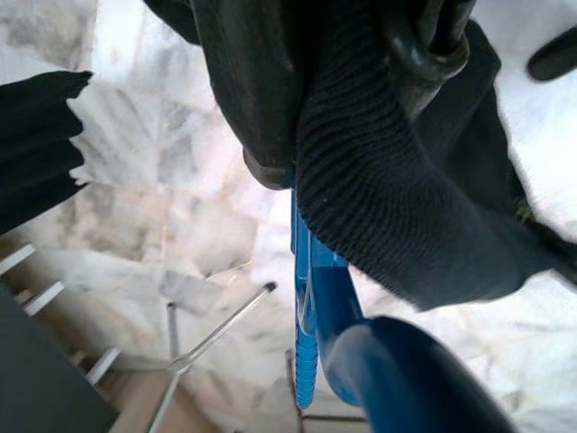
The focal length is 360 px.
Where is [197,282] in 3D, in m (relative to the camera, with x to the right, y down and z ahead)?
(-0.313, 0.205, 1.225)

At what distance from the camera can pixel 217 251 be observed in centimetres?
112.6

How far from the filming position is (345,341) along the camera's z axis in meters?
0.07

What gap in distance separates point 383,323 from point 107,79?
3.462ft

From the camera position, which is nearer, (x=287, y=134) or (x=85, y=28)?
(x=287, y=134)

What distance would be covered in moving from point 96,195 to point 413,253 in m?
1.24

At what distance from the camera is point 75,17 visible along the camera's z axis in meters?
0.85

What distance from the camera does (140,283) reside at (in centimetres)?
130.8

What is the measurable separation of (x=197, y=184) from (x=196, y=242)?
208mm

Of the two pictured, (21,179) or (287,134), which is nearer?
(287,134)

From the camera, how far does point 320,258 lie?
0.09m

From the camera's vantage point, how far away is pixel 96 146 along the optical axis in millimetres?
1035

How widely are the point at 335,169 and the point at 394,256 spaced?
25 mm

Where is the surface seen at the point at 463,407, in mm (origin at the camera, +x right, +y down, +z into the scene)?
(25, 26, 50)

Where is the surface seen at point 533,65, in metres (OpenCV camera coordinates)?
(0.459, -0.296, 0.669)

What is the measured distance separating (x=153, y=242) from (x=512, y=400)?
128.0 cm

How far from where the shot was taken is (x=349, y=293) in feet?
0.28

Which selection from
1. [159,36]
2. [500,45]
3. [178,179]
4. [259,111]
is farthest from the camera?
[178,179]

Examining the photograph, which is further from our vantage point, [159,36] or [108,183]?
[108,183]

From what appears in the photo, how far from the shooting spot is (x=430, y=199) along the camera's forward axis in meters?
0.07

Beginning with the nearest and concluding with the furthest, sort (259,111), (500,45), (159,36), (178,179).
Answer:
(259,111)
(500,45)
(159,36)
(178,179)

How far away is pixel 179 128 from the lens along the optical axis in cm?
93.9

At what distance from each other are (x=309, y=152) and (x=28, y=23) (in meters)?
1.15
